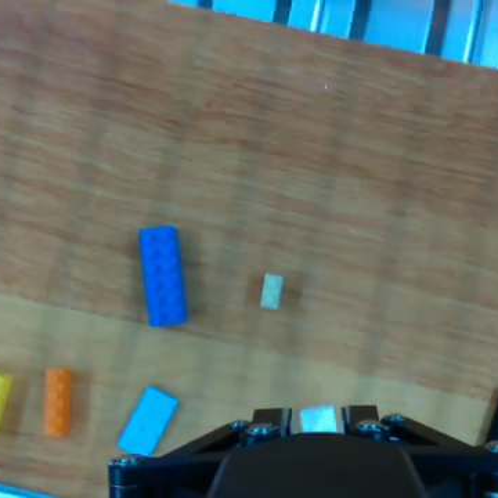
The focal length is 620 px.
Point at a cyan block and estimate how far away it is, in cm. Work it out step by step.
Position in the image: (150, 418)
Edges: (132, 415), (164, 431)
Span in pixels = sqrt((164 - 132)^2 + (431 - 415)^2) = 36 px
Physical span ≈ 1.8 cm
Distance = focal length * physical span / span in pixels = 620 * 1.8 / 36 = 31.0 cm
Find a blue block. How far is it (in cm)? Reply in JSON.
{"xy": [161, 274], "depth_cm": 30.5}
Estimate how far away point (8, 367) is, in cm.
31.3
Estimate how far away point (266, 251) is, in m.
0.31
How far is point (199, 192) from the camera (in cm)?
31.7
